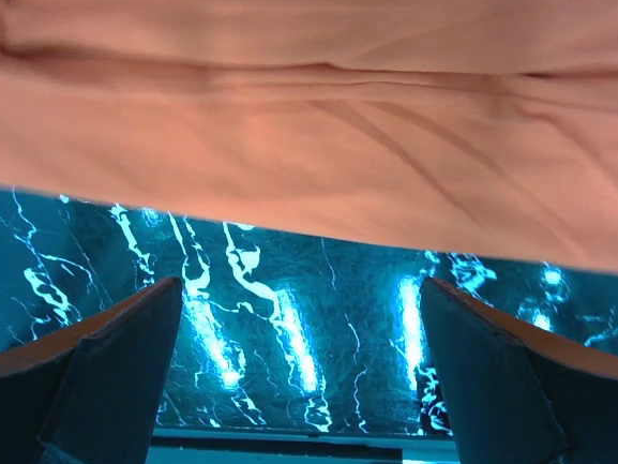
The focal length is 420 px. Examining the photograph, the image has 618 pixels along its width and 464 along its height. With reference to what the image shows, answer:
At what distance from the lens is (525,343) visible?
87 mm

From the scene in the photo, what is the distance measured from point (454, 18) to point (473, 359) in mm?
144

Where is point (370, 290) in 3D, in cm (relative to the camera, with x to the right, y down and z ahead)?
(3.9, 3.8, 27.2)

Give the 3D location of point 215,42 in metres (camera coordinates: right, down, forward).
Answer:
(-0.044, -0.089, 0.196)

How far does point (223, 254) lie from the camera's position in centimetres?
27.2

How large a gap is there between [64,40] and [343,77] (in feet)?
0.448

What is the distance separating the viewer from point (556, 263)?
239 mm

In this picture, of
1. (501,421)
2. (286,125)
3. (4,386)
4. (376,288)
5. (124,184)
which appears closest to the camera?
(4,386)

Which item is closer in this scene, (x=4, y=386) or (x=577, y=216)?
(x=4, y=386)

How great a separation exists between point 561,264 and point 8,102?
12.55 inches

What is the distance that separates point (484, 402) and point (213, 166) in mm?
183

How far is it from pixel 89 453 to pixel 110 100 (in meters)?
0.183

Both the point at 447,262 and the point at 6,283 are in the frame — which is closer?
the point at 447,262

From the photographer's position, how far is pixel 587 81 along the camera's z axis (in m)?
0.184

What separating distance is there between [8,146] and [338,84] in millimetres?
192

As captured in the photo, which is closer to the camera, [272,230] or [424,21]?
[424,21]

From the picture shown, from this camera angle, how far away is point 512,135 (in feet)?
0.661

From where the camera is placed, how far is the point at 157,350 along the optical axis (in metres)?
0.124

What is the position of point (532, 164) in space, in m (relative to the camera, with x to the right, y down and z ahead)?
(0.111, -0.034, 0.208)

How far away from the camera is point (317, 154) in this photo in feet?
0.727

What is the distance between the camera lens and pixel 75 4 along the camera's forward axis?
0.191 m

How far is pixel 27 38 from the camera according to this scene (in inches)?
7.91

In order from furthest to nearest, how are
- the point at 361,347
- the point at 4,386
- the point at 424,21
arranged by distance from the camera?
the point at 361,347 → the point at 424,21 → the point at 4,386
